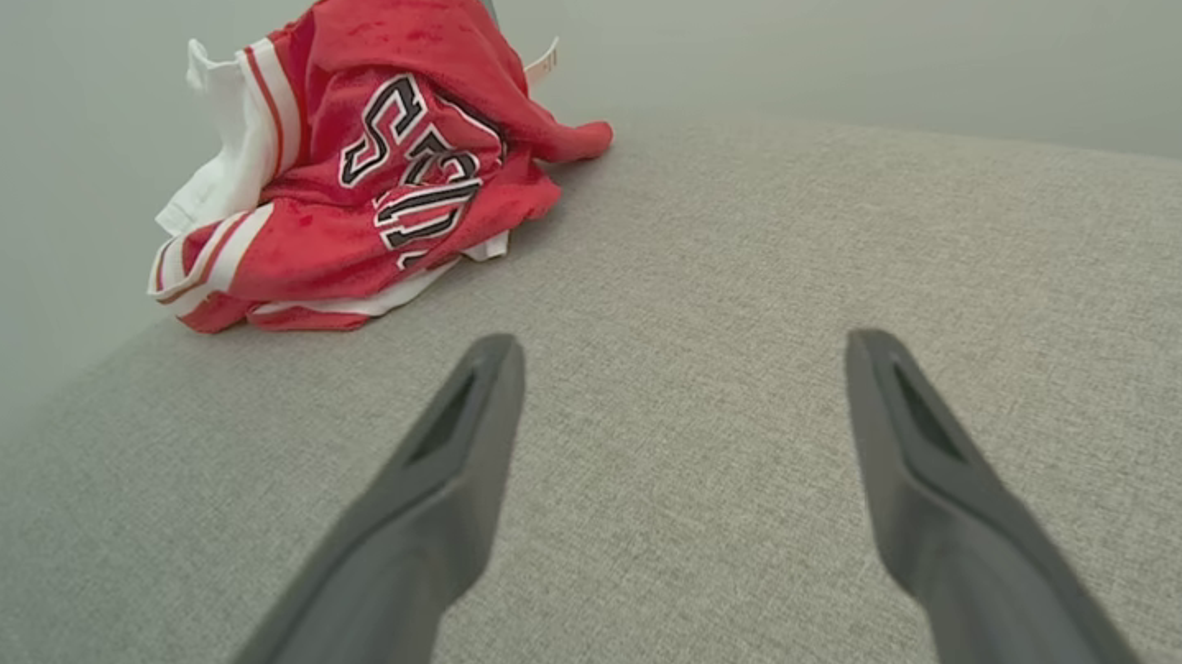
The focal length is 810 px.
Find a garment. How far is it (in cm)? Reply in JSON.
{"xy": [360, 163], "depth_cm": 39.3}
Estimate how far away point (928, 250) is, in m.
0.354
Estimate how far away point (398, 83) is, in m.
0.373
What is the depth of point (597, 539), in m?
0.259
